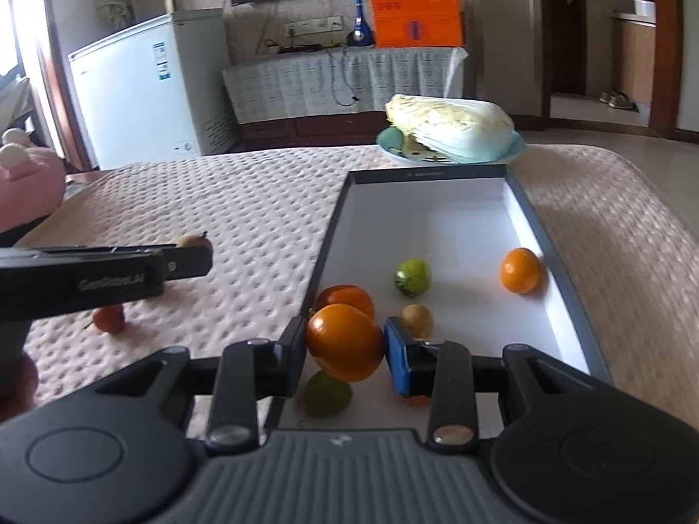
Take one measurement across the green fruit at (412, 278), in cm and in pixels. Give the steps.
Actual span ~ 2.7 cm
Opposite edges: (394, 278), (430, 278)
Span in the image = 430 - 394 = 36 px
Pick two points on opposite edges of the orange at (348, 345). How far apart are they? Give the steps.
Actual span ~ 2.8 cm
Opposite edges: (316, 313), (374, 371)
Span in the image = sqrt((374 - 316)**2 + (371 - 313)**2) = 82 px
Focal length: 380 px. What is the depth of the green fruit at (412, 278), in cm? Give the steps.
Depth = focal length * actual span / span in the image = 380 * 2.7 / 36 = 28.5 cm
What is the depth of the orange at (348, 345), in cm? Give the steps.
Depth = focal length * actual span / span in the image = 380 * 2.8 / 82 = 13.0 cm
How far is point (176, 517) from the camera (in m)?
0.036
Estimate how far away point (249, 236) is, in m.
0.405
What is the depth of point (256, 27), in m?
2.056
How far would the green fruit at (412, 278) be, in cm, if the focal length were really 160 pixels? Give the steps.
Depth = focal length * actual span / span in the image = 160 * 2.7 / 36 = 12.0 cm
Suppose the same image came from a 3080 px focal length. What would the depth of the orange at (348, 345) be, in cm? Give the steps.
Depth = focal length * actual span / span in the image = 3080 * 2.8 / 82 = 105.2 cm
